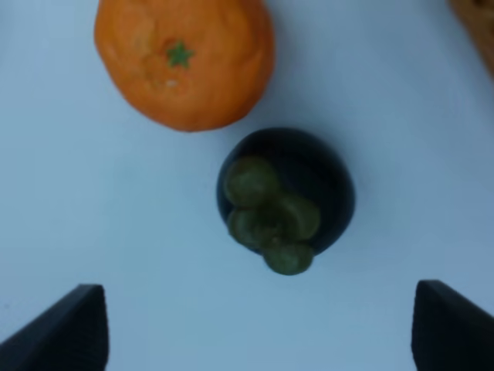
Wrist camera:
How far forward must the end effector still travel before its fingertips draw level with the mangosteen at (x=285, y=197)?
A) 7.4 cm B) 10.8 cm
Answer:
A
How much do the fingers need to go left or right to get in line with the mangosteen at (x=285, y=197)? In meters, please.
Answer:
Right: 0.012 m
